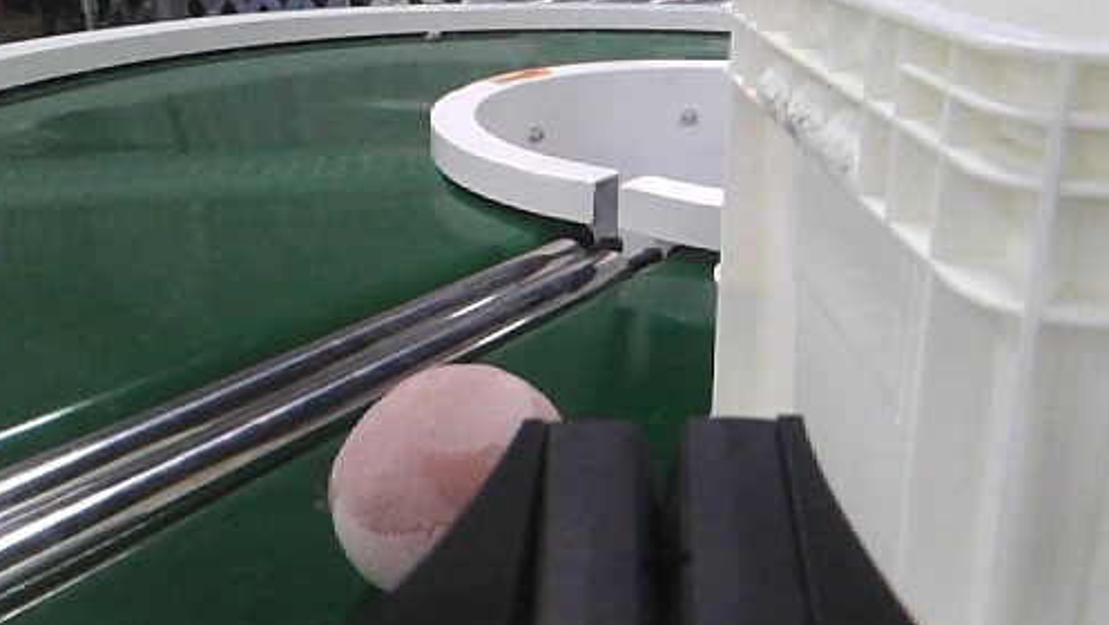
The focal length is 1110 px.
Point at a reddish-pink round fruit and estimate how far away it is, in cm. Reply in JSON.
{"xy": [431, 472], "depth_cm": 36.0}
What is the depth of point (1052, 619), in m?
0.229
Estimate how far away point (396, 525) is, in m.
0.357
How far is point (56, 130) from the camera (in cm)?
102.7
